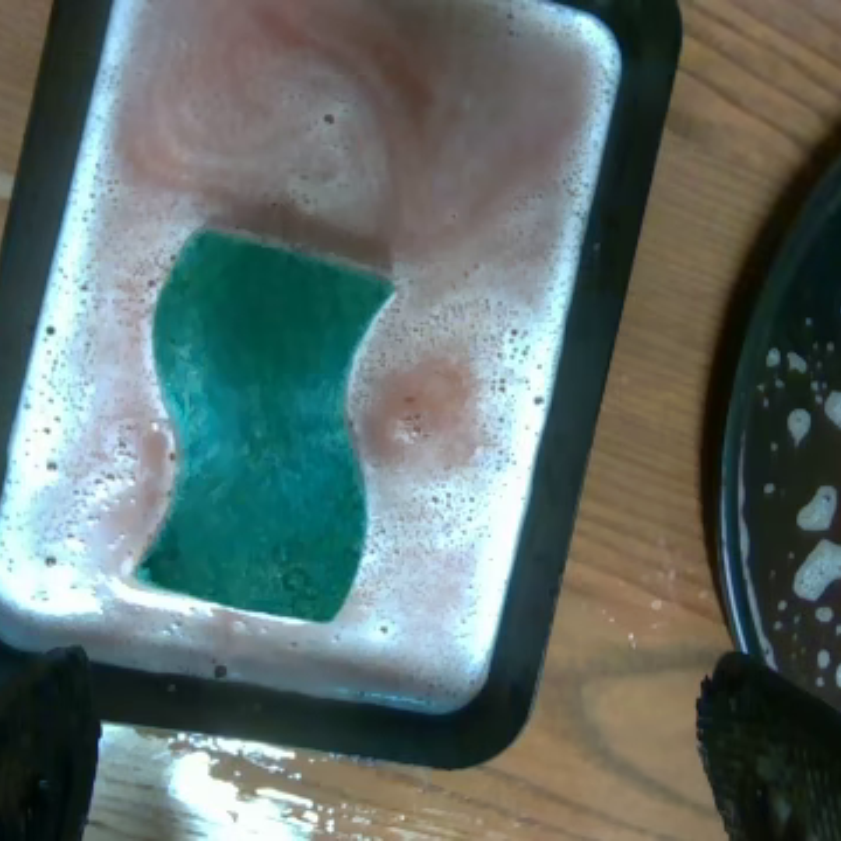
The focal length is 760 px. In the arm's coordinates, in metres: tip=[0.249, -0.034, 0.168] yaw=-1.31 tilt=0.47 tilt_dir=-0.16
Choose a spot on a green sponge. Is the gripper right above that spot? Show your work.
Green sponge: at (267, 311)
Going straight down, the gripper lands at: (296, 505)
Error right in the picture ≈ -0.010 m
Error up in the picture ≈ 0.066 m
Picture right, in the arm's axes = (cos(yaw), sin(yaw)) = (cos(-1.31), sin(-1.31)) = (0.258, -0.966)
Picture up, in the arm's axes = (-sin(yaw), cos(yaw)) = (0.966, 0.258)
Move = error right * picture right + error up * picture up = -0.010 * (0.258, -0.966) + 0.066 * (0.966, 0.258) = (0.061, 0.027) m
New position = tip + move = (0.249, -0.034) + (0.061, 0.027) = (0.310, -0.007) m
Length of the move = sqrt(0.061^2 + 0.027^2) = 0.067 m
Lined up (within 0.02 m)? 0.067 >= 0.02, so no
